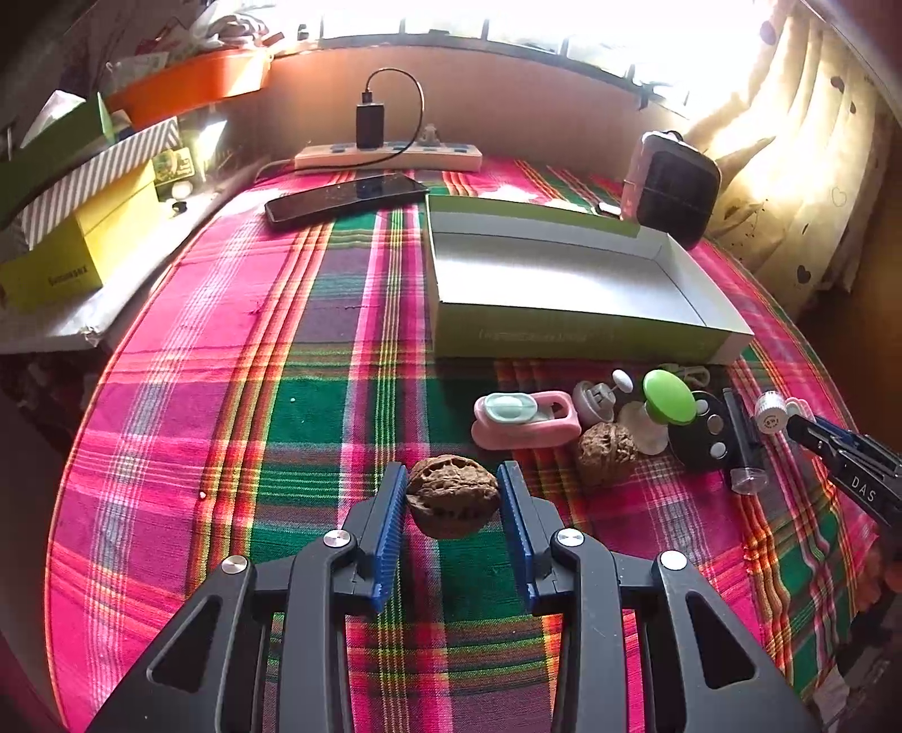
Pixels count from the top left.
Turn this picture upside down. Is the walnut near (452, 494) then on the right or left of the green knob? right
Scanning the photo from the right edge inward, does the walnut show up later than the green knob? yes
